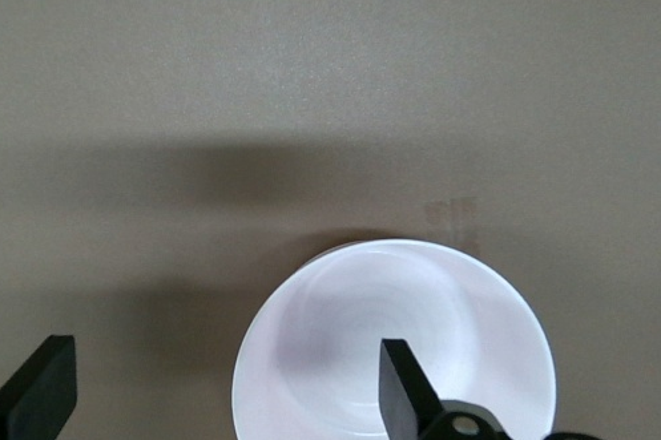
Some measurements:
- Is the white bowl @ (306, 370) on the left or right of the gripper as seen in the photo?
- That's right.
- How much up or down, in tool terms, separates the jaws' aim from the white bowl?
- It's 4.2 cm down.
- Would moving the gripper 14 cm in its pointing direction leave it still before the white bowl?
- Nope
